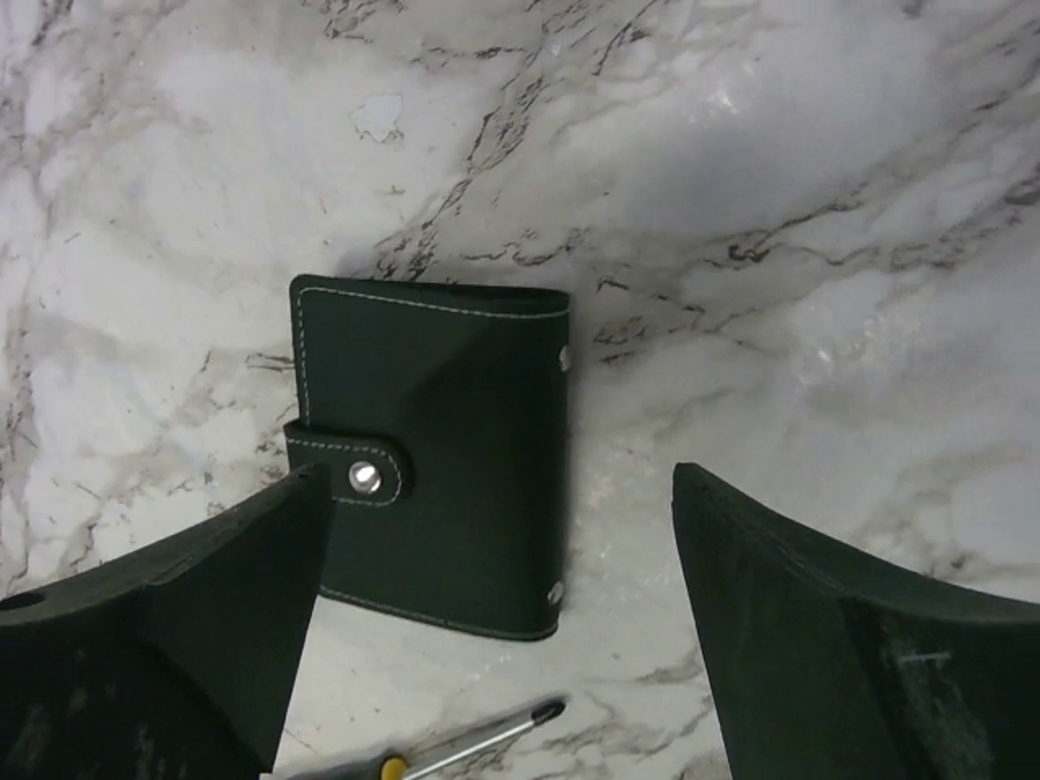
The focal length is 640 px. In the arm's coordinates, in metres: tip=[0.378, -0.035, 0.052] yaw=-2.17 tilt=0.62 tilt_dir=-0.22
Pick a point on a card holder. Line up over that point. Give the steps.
Card holder: pixel (431, 463)
Going straight down, the gripper lands at: (520, 450)
Gap right in the picture ≈ -0.025 m
Gap up in the picture ≈ -0.006 m
Picture right, in the arm's axes = (cos(yaw), sin(yaw)) = (cos(-2.17), sin(-2.17)) = (-0.564, -0.826)
Picture up, in the arm's axes = (-sin(yaw), cos(yaw)) = (0.826, -0.564)
Move = gap right × picture right + gap up × picture up = -0.025 × (-0.564, -0.826) + (-0.006) × (0.826, -0.564) = (0.009, 0.024) m
Goal = tip + move = (0.378, -0.035) + (0.009, 0.024) = (0.387, -0.011) m
Length of the move = √(0.009² + 0.024²) = 0.026 m
Already lined up (within 0.02 m)? 0.026 ≥ 0.02, so no
